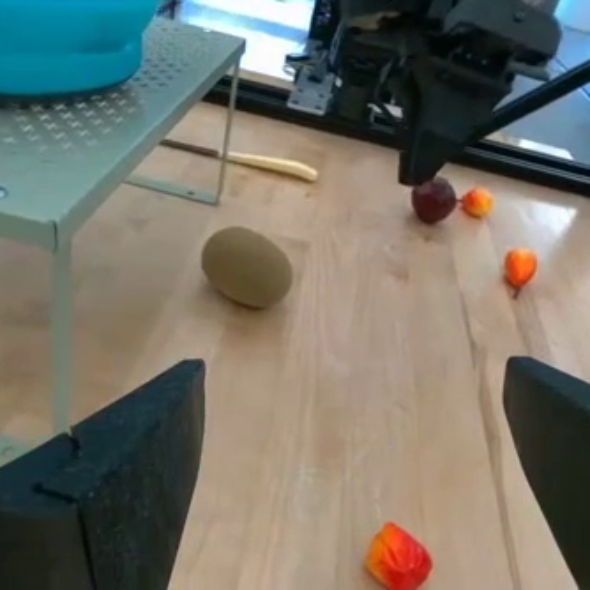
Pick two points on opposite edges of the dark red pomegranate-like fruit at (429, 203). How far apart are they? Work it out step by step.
Physical size ≈ 4.5 cm
Endpoints: (414, 211), (453, 191)
Size in pixels = sqrt((453 - 414)^2 + (211 - 191)^2) = 44 px
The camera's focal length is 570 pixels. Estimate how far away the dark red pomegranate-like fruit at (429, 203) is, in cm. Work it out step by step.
Depth = focal length * physical size / size in pixels = 570 * 4.5 / 44 = 58.3 cm
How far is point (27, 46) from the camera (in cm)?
25.0
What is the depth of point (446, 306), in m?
0.492
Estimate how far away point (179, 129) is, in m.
0.670
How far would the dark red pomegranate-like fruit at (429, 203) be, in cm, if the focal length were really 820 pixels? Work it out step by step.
Depth = focal length * physical size / size in pixels = 820 * 4.5 / 44 = 83.9 cm
